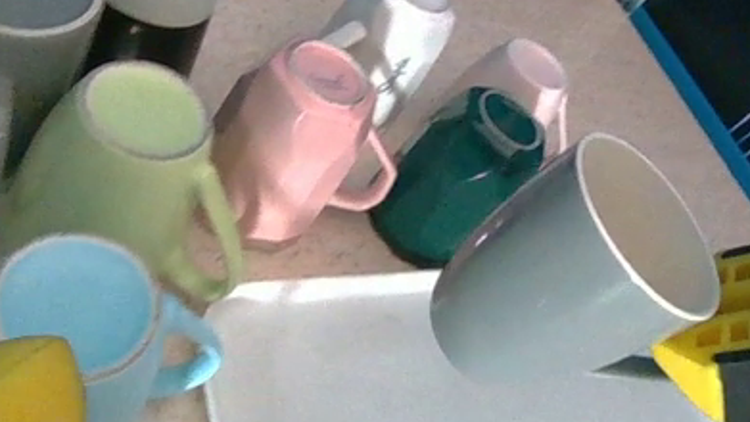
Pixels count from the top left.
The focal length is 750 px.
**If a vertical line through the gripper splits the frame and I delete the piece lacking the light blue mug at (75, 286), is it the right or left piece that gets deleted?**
right

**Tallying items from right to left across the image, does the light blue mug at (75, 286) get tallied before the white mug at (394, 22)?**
no

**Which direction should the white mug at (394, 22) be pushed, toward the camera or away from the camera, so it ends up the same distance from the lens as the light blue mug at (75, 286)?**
toward the camera

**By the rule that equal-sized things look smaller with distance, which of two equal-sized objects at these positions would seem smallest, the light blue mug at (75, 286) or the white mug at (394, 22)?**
the white mug

